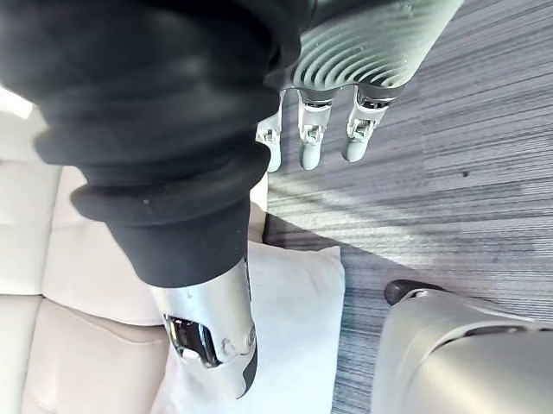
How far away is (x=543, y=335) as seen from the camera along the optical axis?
166mm

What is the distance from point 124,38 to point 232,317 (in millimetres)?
64

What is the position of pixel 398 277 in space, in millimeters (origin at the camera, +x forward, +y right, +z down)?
(523, 260, 121)

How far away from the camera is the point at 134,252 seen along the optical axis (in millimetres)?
60

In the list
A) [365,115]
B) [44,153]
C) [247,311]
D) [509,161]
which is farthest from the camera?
[509,161]

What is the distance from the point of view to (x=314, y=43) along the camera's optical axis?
7.2 centimetres

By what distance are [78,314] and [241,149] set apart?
64.8 cm

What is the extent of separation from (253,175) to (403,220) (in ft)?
1.808

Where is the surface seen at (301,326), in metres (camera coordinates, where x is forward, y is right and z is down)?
(0.466, 0.058, 0.196)

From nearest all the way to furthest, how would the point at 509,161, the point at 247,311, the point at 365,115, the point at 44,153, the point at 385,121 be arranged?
the point at 44,153
the point at 247,311
the point at 365,115
the point at 509,161
the point at 385,121

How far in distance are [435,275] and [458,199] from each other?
149 mm

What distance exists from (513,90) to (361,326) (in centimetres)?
52.7

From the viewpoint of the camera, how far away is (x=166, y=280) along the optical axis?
62 mm

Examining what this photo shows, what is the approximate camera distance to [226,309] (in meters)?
0.069

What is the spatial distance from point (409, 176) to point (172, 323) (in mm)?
583

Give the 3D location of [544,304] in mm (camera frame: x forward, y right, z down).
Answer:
(401, 436, 139)

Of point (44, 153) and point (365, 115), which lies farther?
point (365, 115)

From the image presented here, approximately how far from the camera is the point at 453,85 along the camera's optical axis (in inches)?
20.49

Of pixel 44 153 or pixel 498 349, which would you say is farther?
pixel 498 349

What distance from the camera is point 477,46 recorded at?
506 millimetres

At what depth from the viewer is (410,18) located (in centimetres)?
6.3

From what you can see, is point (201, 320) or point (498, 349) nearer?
point (201, 320)

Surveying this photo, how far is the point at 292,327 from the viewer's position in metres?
0.452
